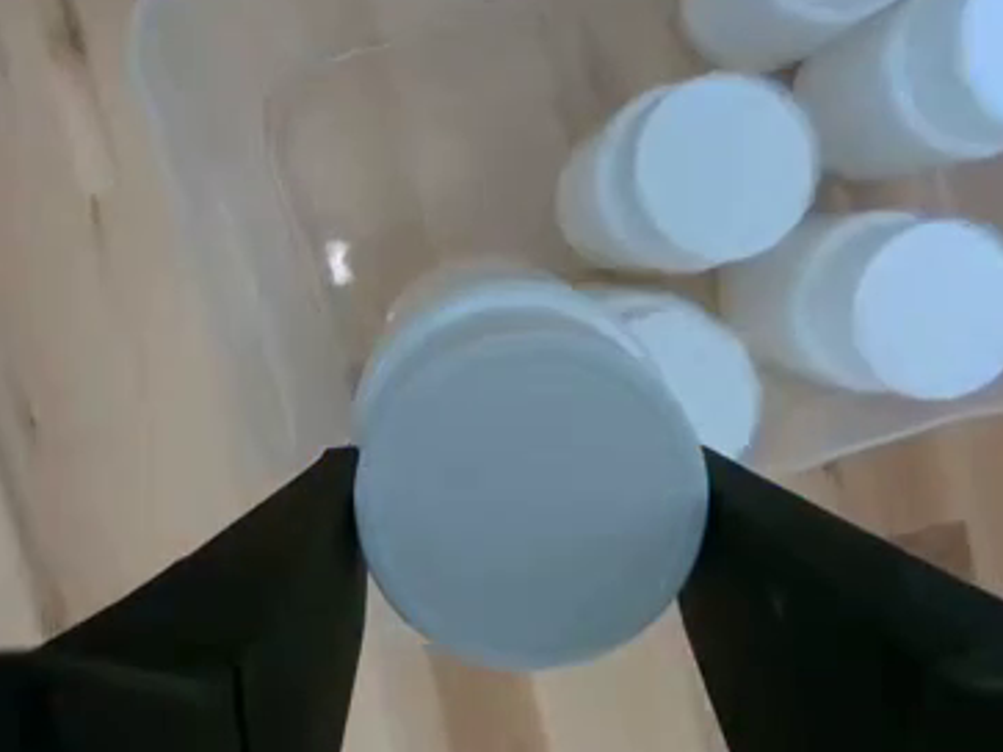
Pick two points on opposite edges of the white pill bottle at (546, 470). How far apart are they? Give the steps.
True size ~ 3.4 cm
Endpoints: (357, 470), (705, 470)
Size in pixels = 705 - 357 = 348 px
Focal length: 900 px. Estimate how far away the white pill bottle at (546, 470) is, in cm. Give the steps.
Depth = focal length * true size / size in pixels = 900 * 3.4 / 348 = 8.8 cm
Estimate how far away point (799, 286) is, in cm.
19.0
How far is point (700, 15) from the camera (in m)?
0.224
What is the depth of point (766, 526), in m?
0.080
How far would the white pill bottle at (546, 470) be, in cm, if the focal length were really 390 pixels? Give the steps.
Depth = focal length * true size / size in pixels = 390 * 3.4 / 348 = 3.8 cm
